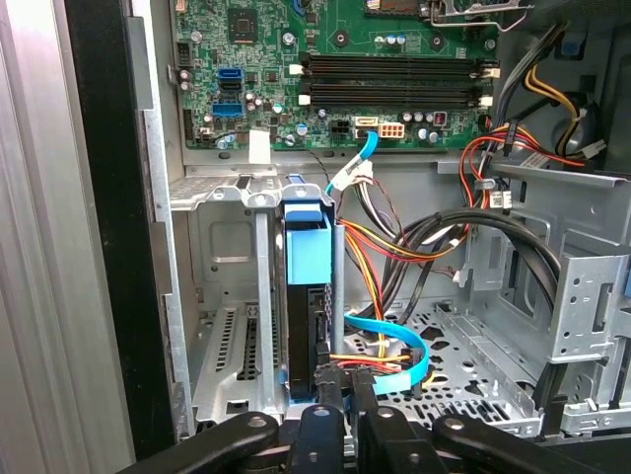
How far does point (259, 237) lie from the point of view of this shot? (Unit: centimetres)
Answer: 18.3
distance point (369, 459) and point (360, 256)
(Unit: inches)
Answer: 7.2
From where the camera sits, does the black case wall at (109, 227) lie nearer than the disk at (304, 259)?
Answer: yes
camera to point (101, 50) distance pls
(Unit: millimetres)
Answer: 138
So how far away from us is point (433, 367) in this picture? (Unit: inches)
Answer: 11.0
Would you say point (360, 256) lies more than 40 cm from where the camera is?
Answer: no
